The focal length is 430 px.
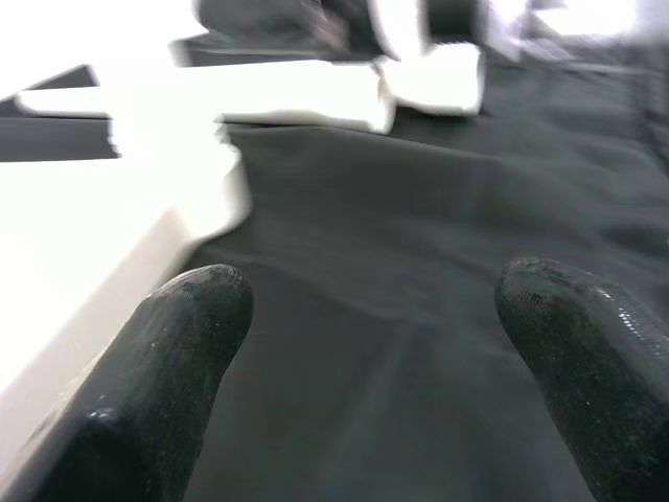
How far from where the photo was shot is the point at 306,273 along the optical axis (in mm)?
225

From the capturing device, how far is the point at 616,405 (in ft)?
0.208

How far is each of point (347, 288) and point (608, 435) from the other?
0.153 metres

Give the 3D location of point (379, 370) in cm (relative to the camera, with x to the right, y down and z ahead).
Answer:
(1.8, 4.9, 17.4)

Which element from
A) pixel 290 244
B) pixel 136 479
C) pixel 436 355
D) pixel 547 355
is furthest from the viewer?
pixel 290 244

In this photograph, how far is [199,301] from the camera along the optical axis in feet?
0.252

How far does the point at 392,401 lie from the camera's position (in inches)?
6.41

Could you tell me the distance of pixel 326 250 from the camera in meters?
0.238

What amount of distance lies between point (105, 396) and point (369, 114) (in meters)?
0.276

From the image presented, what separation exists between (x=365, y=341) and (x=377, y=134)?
0.575 ft

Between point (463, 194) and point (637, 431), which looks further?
point (463, 194)

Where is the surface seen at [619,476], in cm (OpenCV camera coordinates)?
(4.2, 3.4, 6.3)

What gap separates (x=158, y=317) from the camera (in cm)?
7.0

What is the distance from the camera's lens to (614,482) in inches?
2.51

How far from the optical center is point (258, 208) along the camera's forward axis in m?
0.269

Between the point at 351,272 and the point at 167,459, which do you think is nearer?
the point at 167,459

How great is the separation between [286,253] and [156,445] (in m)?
0.180

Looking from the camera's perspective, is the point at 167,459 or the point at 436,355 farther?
the point at 436,355

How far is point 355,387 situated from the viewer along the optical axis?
0.555ft

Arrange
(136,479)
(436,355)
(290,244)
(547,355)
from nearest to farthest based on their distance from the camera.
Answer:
1. (136,479)
2. (547,355)
3. (436,355)
4. (290,244)

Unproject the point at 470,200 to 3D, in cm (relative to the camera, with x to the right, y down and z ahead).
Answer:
(7.9, -2.9, 25.1)

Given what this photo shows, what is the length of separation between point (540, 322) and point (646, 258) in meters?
0.174

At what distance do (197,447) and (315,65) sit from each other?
0.301 metres
